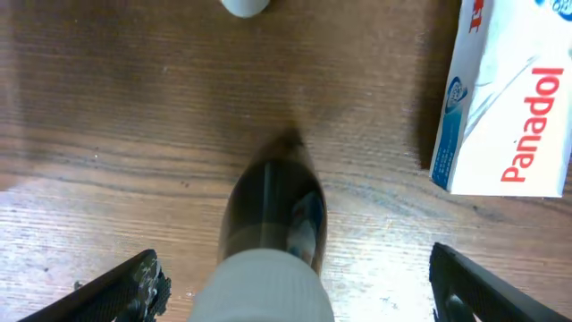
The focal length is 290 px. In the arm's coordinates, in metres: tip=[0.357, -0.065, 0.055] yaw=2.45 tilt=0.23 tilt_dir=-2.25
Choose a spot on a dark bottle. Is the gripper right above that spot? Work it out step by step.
Dark bottle: at (274, 216)
Going straight down, the gripper lands at: (284, 200)
Gap right in the picture ≈ -0.002 m
Gap up in the picture ≈ 0.023 m (as if seen from straight overhead; perspective puts the point's pixel below the landing spot)
Picture right, in the arm's axes = (cos(yaw), sin(yaw)) = (cos(2.45), sin(2.45)) = (-0.770, 0.638)
Picture up, in the arm's axes = (-sin(yaw), cos(yaw)) = (-0.638, -0.770)
Move = gap right * picture right + gap up * picture up = -0.002 * (-0.770, 0.638) + 0.023 * (-0.638, -0.770) = (-0.013, -0.019) m
Goal = tip + move = (0.357, -0.065) + (-0.013, -0.019) = (0.344, -0.084) m
Length of the move = sqrt((-0.013)^2 + (-0.019)^2) = 0.023 m
Lined up (within 0.02 m)? 0.023 >= 0.02, so no
